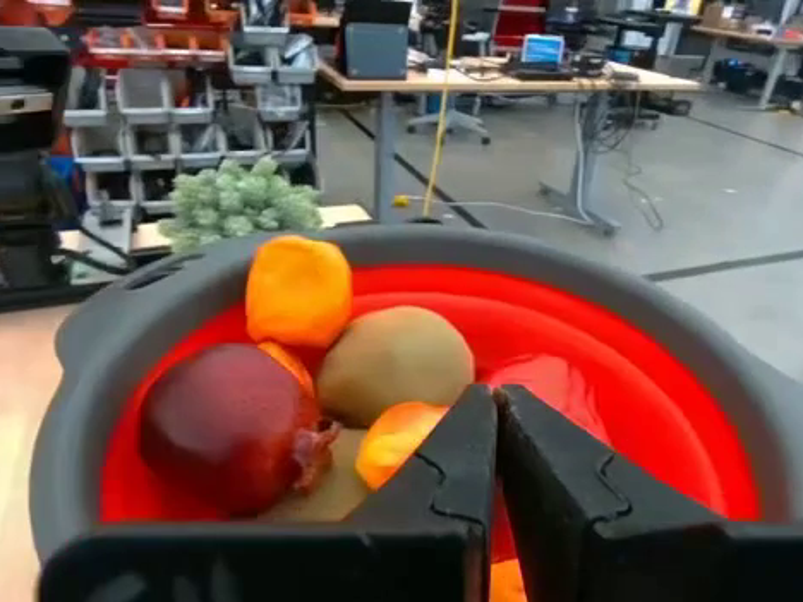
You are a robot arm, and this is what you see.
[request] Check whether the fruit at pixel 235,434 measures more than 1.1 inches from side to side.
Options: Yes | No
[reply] Yes
